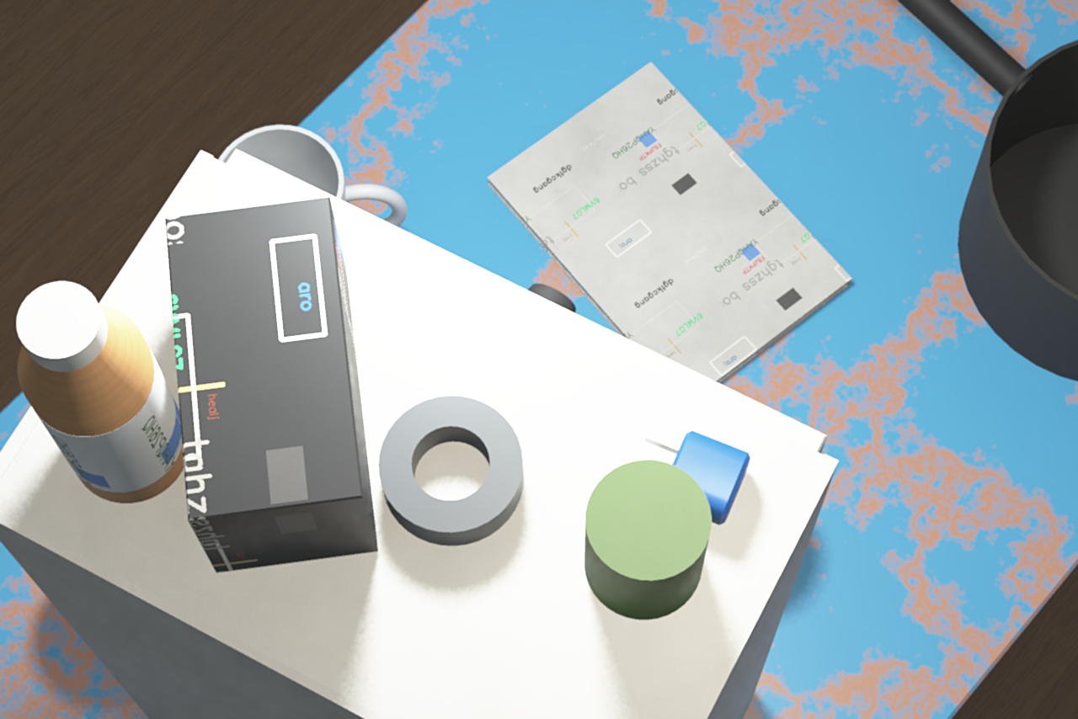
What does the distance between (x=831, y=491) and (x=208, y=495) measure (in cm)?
62.7

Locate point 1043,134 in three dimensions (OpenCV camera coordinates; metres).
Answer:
(0.342, -0.153, 1.437)

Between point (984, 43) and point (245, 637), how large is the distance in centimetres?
69.2

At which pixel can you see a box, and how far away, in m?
[269,386], 0.821 m

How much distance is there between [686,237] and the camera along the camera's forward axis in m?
1.404

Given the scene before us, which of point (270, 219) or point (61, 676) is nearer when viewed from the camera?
point (270, 219)

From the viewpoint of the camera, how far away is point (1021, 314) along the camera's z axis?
1.335 metres

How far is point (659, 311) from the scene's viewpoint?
138.4 centimetres

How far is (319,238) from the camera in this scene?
0.845 m

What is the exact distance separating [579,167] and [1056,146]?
1.059 feet

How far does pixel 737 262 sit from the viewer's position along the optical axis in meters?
1.396

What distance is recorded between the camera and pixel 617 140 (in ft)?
4.696

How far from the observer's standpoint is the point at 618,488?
81.8 cm

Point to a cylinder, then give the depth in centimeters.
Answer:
(646, 539), 81.1 centimeters

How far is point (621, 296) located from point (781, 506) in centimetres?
52.4

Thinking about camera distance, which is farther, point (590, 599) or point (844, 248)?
point (844, 248)

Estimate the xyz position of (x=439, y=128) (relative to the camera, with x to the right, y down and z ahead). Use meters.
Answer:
(-0.068, -0.158, 1.449)

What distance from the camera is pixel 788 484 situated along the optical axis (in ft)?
2.885

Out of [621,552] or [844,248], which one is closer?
[621,552]
